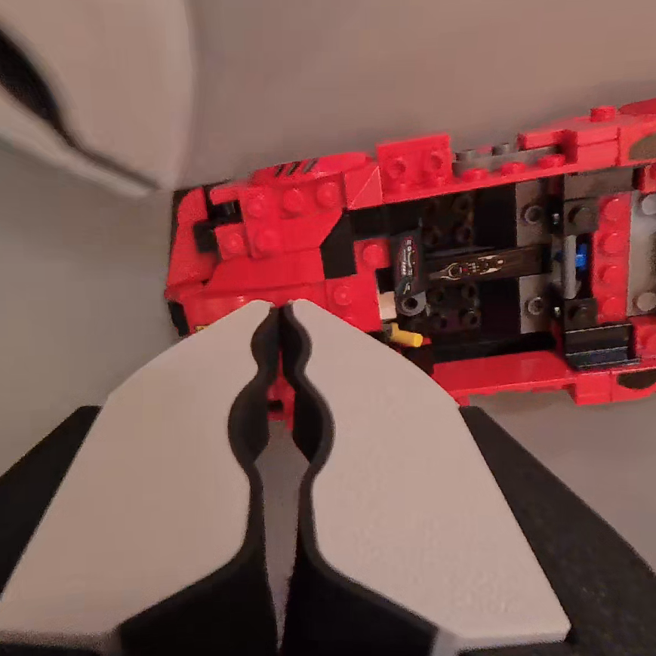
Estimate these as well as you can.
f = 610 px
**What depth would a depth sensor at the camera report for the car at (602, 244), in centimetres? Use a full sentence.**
The camera is separated from the car at (602, 244) by 14.9 cm.

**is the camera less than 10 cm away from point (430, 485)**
Yes.

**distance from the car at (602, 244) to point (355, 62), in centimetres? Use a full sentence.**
The Euclidean distance from the car at (602, 244) to point (355, 62) measures 7.3 cm.

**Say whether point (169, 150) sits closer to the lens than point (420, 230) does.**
Yes.

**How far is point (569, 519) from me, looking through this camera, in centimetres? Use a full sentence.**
Along the camera's viewing axis, point (569, 519) is 7.8 cm out.

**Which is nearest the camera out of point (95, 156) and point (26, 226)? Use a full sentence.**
Out of point (95, 156) and point (26, 226), closest to the camera is point (95, 156).

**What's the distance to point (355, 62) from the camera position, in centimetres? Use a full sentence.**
From the look of it, point (355, 62) is 14.9 cm from the camera.

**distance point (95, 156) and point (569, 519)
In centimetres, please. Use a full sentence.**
Measured in 3D, the distance from point (95, 156) to point (569, 519) is 9.0 cm.

